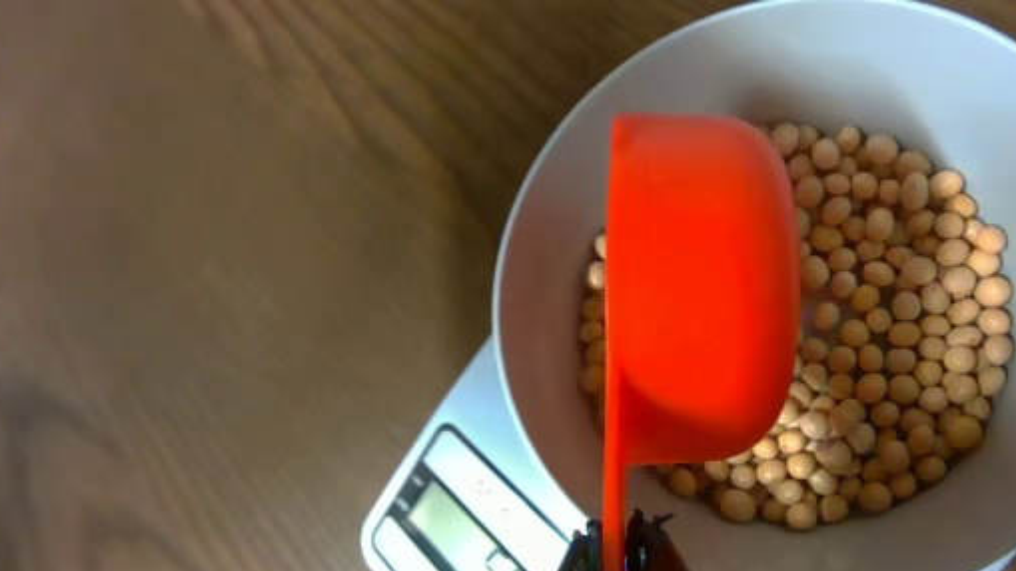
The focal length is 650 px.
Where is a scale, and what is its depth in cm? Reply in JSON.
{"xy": [474, 520], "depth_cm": 20.9}
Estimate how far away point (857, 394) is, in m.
0.149
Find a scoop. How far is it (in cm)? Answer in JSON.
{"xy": [703, 226], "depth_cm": 9.3}
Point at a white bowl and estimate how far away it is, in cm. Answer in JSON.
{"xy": [899, 68], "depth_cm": 13.2}
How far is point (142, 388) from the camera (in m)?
0.300
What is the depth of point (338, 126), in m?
0.283
